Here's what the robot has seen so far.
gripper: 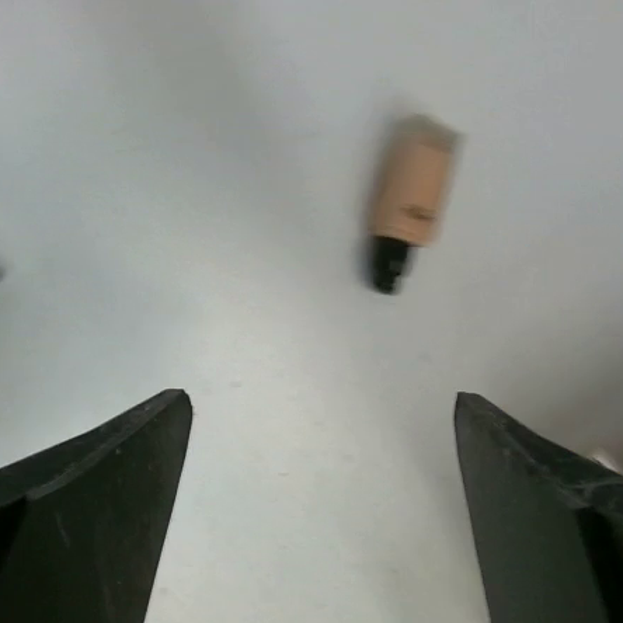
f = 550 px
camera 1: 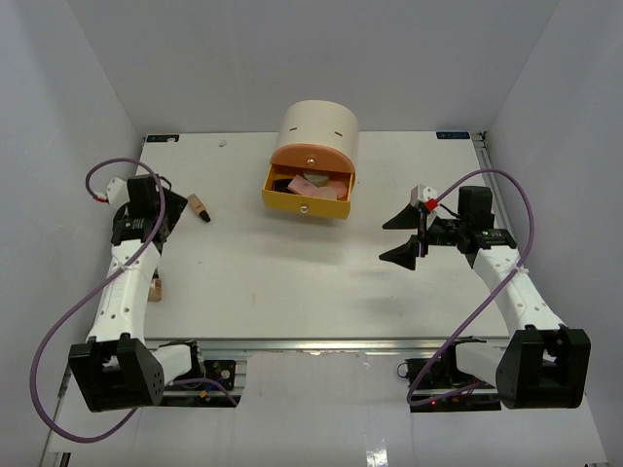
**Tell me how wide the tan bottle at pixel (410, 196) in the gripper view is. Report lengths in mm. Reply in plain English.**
Probably around 38 mm.

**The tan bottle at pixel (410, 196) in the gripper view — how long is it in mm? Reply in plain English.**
Looks like 115 mm.

